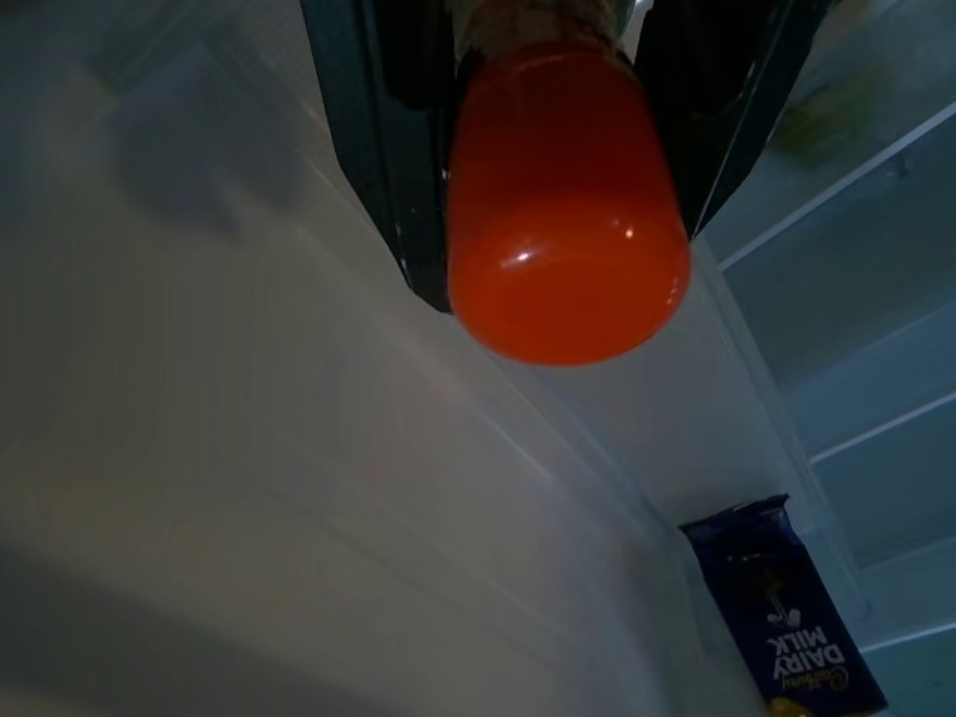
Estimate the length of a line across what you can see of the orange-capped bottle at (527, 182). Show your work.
Real size ~ 2.6 cm
Edge pixels: (447, 182), (672, 182)
Apparent size = 672 - 447 = 225 px
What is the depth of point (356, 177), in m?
0.07
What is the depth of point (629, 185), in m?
0.06
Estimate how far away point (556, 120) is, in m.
0.06
